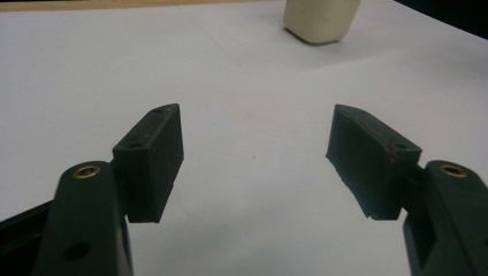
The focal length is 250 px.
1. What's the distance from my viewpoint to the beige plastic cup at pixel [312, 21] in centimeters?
33.7cm or so.
